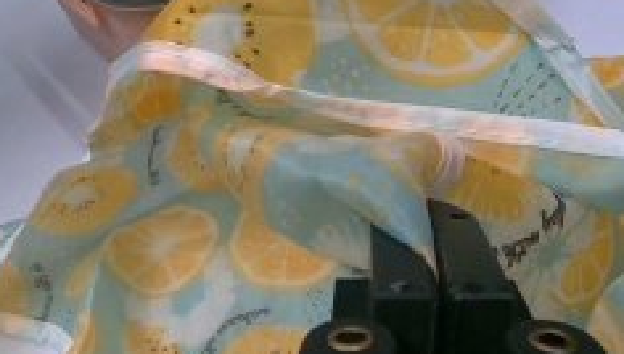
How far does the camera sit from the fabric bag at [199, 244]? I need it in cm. 22.5cm or so.
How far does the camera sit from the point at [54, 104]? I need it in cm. 33.9cm or so.
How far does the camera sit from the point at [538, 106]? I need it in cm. 15.9cm or so.
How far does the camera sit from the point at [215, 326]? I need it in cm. 20.7cm or so.
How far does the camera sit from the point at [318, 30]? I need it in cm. 16.3cm or so.
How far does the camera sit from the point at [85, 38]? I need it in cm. 37.2cm or so.
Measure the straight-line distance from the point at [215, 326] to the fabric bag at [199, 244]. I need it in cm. 3.4cm
